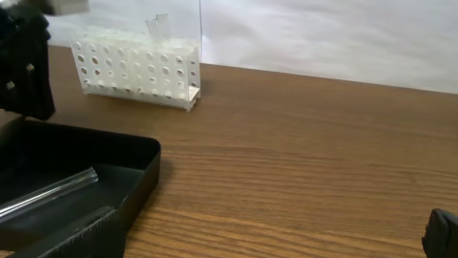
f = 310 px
Would the part of the rack at pixel 136,71 be in the half of this photo touching the neighbouring image if the neighbour went on the right?
A) no B) yes
A) no
Pulling the tray at pixel 136,161 to centre it in the picture: is the trailing edge its right or left side?
A) right B) left
B) left
